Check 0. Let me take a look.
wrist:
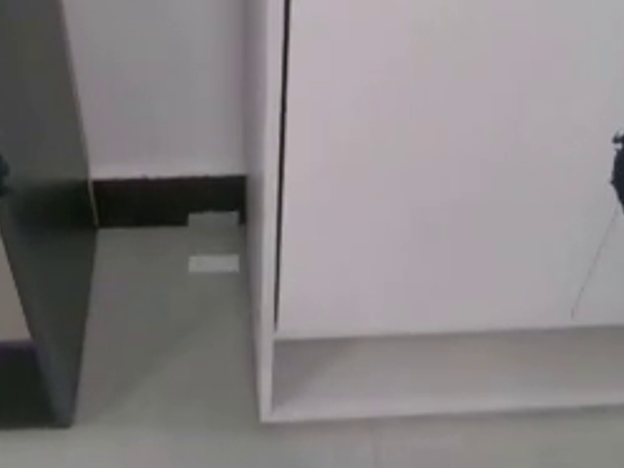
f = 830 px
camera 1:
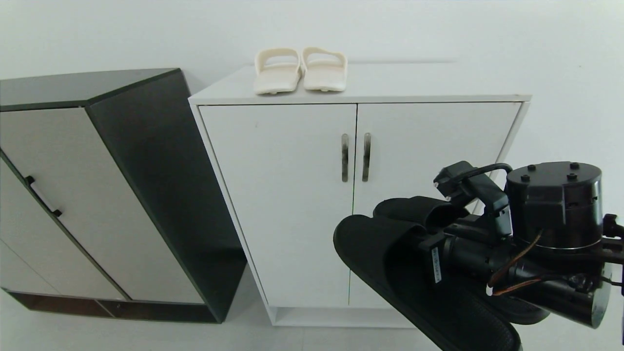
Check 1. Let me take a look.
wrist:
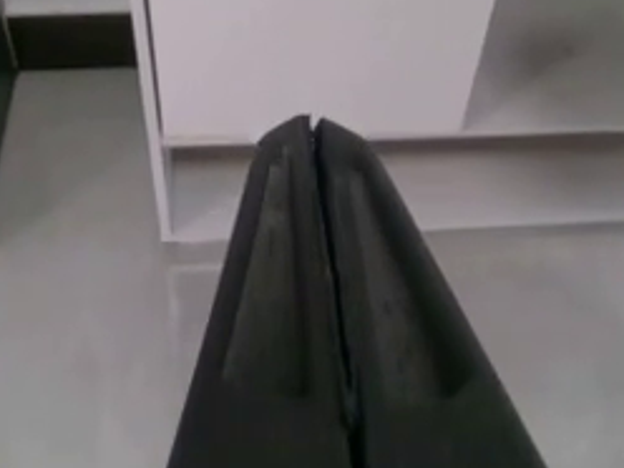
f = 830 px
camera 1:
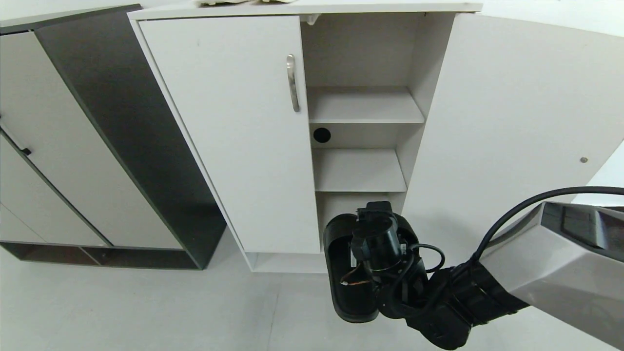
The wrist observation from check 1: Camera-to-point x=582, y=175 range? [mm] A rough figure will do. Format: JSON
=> {"result_mm": 587}
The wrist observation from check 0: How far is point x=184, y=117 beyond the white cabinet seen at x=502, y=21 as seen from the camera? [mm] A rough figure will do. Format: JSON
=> {"result_mm": 275}
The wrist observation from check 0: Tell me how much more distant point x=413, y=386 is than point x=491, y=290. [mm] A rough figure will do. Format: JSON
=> {"result_mm": 91}
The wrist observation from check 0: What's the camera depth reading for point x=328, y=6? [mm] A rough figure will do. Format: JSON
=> {"result_mm": 342}
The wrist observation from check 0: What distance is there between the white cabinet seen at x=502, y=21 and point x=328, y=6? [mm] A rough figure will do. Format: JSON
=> {"result_mm": 76}
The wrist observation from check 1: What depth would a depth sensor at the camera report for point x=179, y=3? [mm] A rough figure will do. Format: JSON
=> {"result_mm": 415}
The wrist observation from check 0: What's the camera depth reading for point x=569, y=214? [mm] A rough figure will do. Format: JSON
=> {"result_mm": 453}
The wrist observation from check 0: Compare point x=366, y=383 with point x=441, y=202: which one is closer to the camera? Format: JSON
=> {"result": "point x=441, y=202"}
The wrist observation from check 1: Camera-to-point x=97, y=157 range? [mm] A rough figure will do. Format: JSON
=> {"result_mm": 619}
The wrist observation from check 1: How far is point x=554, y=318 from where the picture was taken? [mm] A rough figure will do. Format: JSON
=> {"result_mm": 568}
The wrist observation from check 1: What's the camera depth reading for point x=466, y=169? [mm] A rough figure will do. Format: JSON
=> {"result_mm": 590}
